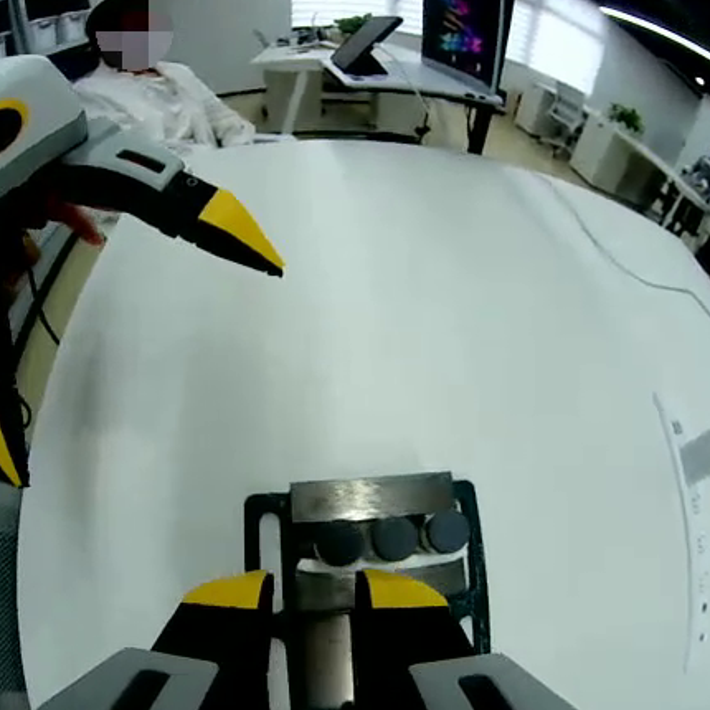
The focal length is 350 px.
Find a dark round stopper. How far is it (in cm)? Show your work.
Position in the image: (339, 540)
Edge pixels: (314, 544), (362, 544)
Span in the image = 362 - 314 = 48 px
True span: about 1.8 cm
Distance = focal length * true span / span in the image = 350 * 1.8 / 48 = 13.1 cm
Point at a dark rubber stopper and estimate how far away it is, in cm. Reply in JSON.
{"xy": [393, 534], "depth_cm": 12.9}
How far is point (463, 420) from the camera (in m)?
0.217
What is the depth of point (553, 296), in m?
0.271
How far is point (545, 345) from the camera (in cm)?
24.5
